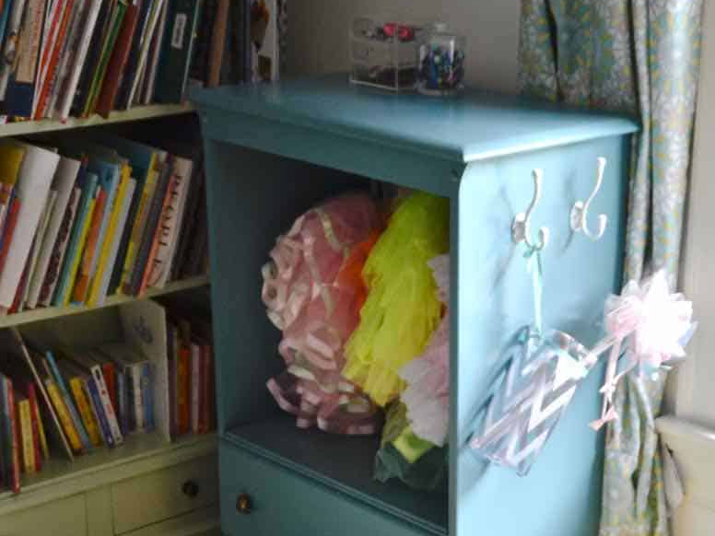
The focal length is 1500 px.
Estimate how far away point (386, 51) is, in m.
2.664
